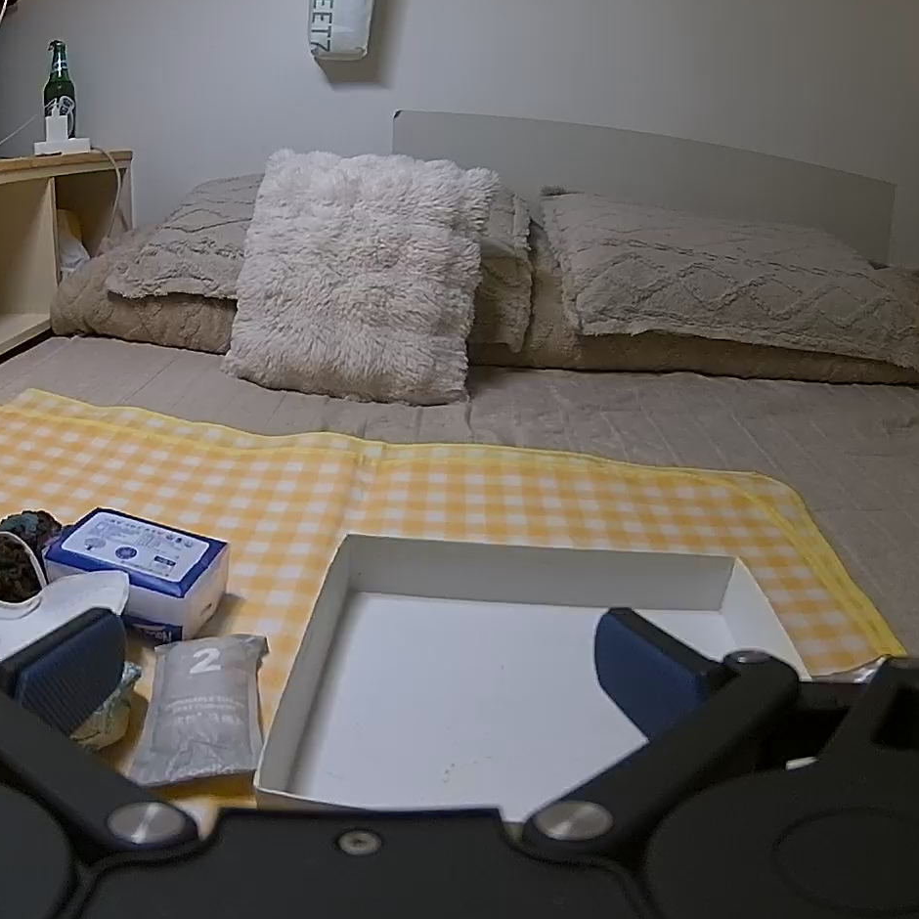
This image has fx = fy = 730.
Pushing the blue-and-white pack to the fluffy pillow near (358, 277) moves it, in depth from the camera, farther
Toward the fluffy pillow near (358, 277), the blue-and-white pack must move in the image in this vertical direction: up.
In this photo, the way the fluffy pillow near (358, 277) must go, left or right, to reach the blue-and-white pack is left.
